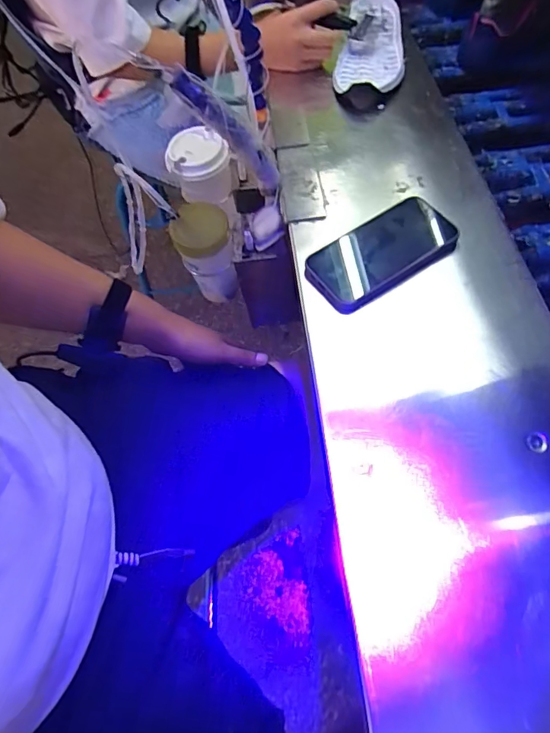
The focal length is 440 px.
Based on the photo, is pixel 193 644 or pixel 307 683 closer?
pixel 193 644

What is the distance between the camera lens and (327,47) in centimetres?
63.8

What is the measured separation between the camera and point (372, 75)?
0.620 meters

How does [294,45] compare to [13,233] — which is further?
[294,45]

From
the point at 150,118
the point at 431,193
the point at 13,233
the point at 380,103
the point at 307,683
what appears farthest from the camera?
the point at 307,683

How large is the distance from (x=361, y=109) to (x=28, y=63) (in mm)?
788

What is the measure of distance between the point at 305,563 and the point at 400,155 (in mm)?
855

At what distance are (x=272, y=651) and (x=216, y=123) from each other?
98.8 centimetres

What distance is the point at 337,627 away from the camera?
0.958 metres

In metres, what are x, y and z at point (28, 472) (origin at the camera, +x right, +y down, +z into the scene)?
(-0.182, 0.079, 0.346)

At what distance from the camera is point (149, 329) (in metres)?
0.507

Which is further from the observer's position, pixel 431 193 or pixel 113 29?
pixel 113 29

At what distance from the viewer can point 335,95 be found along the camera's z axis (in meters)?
0.638

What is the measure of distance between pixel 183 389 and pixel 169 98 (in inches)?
22.93

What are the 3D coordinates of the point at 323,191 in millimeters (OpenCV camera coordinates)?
(62, -218, 542)

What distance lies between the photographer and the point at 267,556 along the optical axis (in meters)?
1.040

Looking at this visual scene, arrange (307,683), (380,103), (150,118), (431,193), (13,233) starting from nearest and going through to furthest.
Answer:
(13,233), (431,193), (380,103), (150,118), (307,683)

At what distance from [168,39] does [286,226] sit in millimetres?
408

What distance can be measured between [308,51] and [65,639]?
29.83 inches

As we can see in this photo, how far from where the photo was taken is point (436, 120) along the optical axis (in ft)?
1.897

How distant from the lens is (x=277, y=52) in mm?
657

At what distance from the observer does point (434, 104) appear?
59.1 centimetres

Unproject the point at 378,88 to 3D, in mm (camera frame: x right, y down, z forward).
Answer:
(146, -386, 596)
